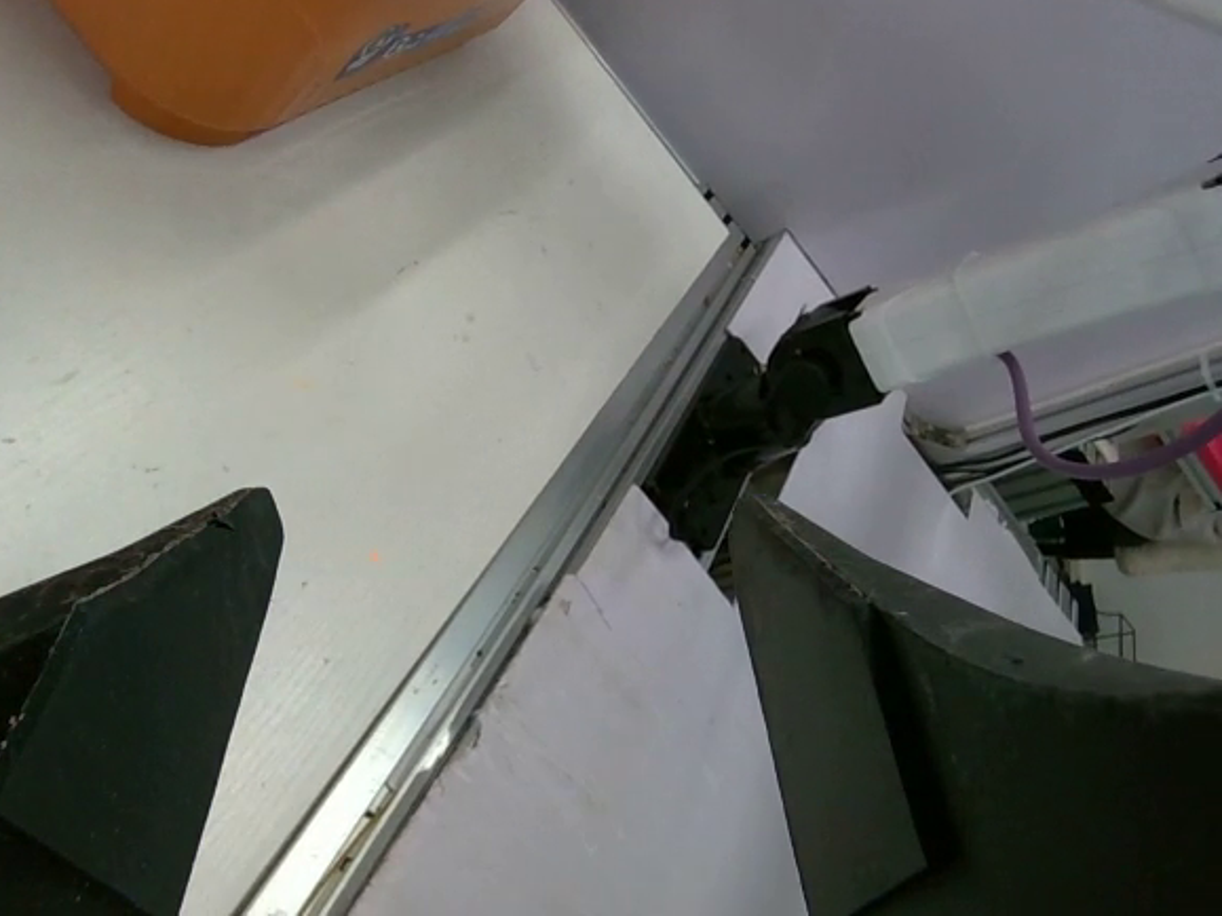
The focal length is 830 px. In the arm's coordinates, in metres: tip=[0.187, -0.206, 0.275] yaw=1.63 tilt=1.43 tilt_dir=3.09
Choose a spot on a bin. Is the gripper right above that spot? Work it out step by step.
Bin: pixel (235, 17)
Spot straight below the gripper: (121, 709)
Gap right in the picture ≈ -0.047 m, ignoring height (the point only appears right of the landing spot because of the viewpoint)
Gap up in the picture ≈ 0.260 m
Picture right, in the arm's axes = (cos(yaw), sin(yaw)) = (cos(1.63), sin(1.63)) = (-0.059, 0.998)
Picture up, in the arm's axes = (-sin(yaw), cos(yaw)) = (-0.998, -0.059)
Move = gap right × picture right + gap up × picture up = -0.047 × (-0.059, 0.998) + 0.260 × (-0.998, -0.059) = (-0.257, -0.062) m
Target = tip + move = (0.187, -0.206) + (-0.257, -0.062) = (-0.070, -0.268) m
Distance to move = √((-0.257)² + (-0.062)²) = 0.264 m
Lined up (within 0.02 m)? 0.264 ≥ 0.02, so no
